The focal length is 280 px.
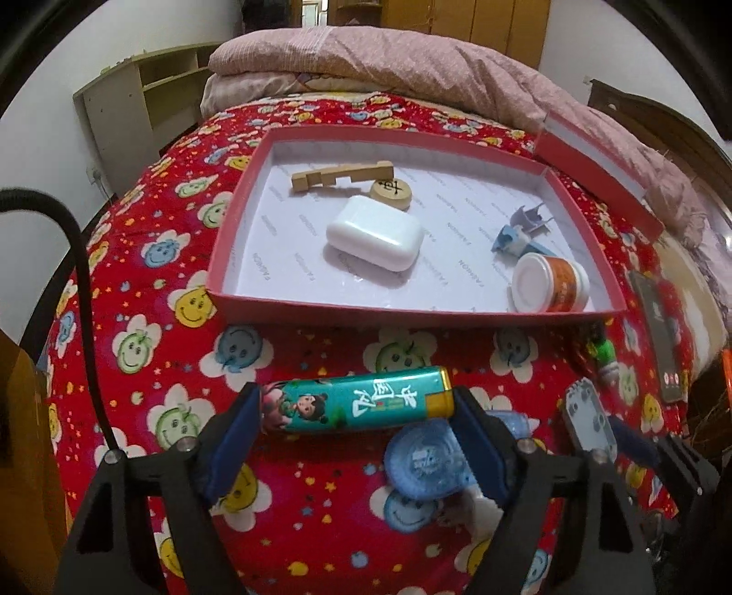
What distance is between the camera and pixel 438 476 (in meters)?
0.11

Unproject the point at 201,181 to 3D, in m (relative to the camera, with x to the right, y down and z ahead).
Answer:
(-0.136, -0.117, 0.205)

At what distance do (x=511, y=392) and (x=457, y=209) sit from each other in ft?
0.47

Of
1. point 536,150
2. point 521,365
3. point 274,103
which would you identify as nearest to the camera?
point 521,365

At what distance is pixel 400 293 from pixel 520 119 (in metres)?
0.70

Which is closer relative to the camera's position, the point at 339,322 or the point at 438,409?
the point at 438,409

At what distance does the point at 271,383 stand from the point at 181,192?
19.5 centimetres

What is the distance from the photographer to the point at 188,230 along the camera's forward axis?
0.573ft

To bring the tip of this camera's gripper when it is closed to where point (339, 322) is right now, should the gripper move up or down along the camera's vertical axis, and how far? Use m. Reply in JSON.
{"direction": "up", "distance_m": 0.030}

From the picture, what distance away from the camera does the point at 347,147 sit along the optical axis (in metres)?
0.22

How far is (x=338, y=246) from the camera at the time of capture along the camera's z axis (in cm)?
16.2

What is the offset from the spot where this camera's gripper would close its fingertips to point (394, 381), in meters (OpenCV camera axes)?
(0.017, -0.007, -0.021)

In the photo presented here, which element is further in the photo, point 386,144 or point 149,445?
point 386,144

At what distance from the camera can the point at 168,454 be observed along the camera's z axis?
0.06 meters

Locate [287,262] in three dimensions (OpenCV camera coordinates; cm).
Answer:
(-4.1, -3.1, 16.6)

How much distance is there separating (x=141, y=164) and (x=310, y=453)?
1.41 meters

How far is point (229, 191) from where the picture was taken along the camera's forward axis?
7.58 inches

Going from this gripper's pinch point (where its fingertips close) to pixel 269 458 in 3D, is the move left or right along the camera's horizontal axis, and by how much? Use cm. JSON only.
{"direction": "left", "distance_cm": 4.0}

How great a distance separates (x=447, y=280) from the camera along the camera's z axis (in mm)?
168

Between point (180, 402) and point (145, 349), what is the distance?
0.138ft

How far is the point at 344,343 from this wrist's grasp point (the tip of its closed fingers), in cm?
2.5

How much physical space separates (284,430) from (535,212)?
0.24 meters

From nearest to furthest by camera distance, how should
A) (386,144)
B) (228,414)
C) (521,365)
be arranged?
(228,414)
(521,365)
(386,144)

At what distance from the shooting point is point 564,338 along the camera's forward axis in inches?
6.18

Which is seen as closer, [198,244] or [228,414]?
[228,414]

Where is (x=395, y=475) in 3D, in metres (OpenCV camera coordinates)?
(0.018, 0.073, 0.109)

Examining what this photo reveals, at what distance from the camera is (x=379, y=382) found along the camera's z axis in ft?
0.36
